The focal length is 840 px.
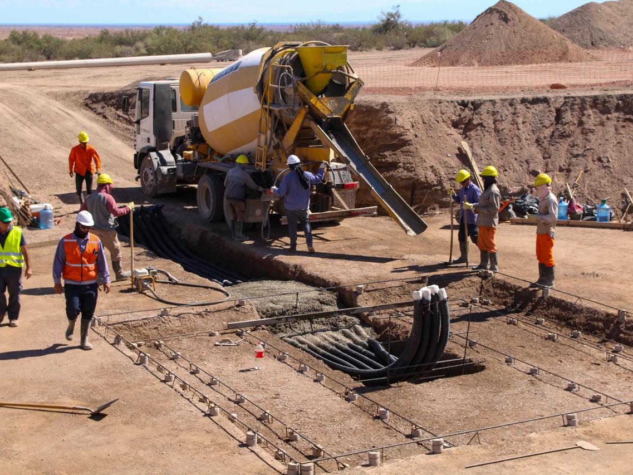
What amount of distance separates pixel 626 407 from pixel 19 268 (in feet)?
24.1

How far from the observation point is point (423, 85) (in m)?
27.5

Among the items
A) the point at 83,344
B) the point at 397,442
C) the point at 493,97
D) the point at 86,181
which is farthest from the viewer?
the point at 493,97

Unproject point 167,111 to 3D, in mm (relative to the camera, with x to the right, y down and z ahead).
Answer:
(-3550, -2995, 20126)

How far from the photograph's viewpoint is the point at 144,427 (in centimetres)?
791

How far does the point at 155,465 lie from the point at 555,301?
7.09m

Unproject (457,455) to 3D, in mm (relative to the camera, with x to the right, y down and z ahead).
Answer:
(1261, 1947, 7520)

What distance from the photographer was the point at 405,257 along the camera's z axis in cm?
1475

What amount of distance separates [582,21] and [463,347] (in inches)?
1462

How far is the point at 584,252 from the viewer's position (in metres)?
15.0

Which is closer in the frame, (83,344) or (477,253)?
(83,344)

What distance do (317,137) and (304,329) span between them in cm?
456

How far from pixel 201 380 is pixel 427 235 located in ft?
26.9

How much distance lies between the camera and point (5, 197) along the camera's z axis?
16.6m

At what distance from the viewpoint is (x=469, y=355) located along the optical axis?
36.1 feet

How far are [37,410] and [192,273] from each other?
19.3ft

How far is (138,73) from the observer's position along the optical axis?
37.5m

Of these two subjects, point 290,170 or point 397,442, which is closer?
point 397,442

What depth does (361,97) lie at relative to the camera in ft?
71.7

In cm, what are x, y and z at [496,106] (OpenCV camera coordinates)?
(469, -340, 2193)

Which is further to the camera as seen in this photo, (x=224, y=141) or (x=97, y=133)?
(x=97, y=133)

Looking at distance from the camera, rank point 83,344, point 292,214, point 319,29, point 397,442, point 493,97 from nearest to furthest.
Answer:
point 397,442 < point 83,344 < point 292,214 < point 493,97 < point 319,29

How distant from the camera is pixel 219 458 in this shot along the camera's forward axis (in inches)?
288
